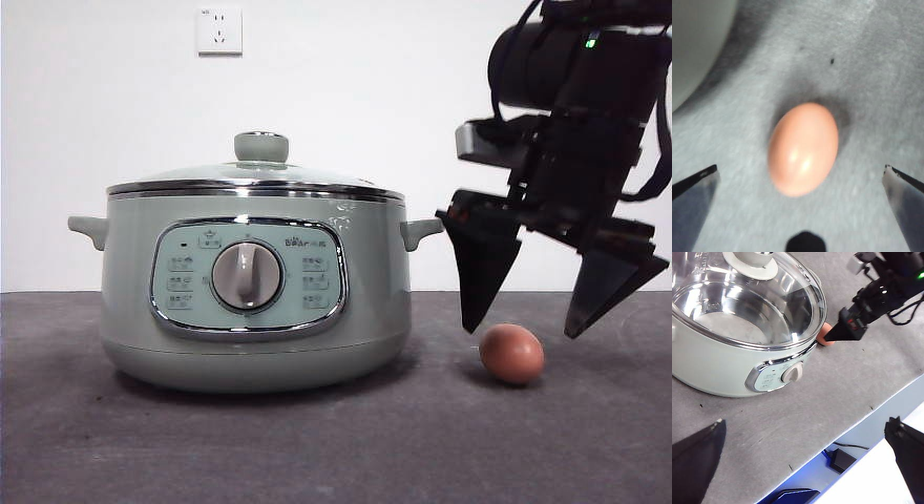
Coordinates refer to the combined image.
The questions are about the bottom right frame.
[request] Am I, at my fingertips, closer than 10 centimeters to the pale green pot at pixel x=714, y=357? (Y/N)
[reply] N
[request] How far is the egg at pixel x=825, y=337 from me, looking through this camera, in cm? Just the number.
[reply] 50.1
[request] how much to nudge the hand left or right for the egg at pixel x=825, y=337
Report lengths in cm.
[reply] right: 3.9
